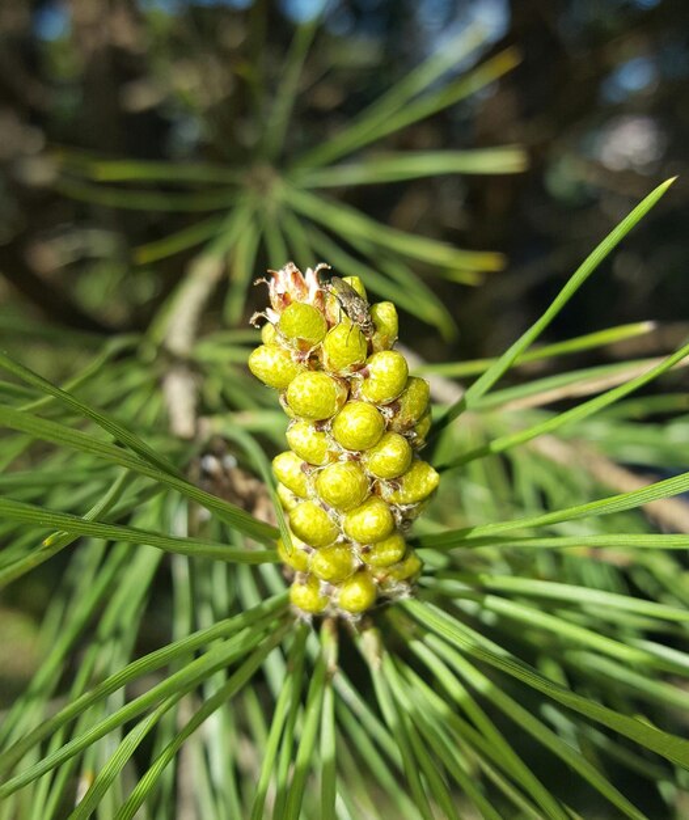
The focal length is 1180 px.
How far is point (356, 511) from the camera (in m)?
0.11
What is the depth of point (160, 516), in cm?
13.6
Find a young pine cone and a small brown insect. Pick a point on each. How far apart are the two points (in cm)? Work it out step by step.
Young pine cone: pixel (343, 440), depth ≈ 11.1 cm
Small brown insect: pixel (353, 305), depth ≈ 10.9 cm
Offset in the image plane ≈ 1.3 cm
Depth offset = 11.1 - 10.9 = 0.2 cm
Straight-line distance = √(offset in the image plane² + depth offset²) = √(1.3² + 0.2²) = 1.3 cm
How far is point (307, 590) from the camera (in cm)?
11.8
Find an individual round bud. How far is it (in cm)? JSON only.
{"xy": [316, 396], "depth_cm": 11.0}
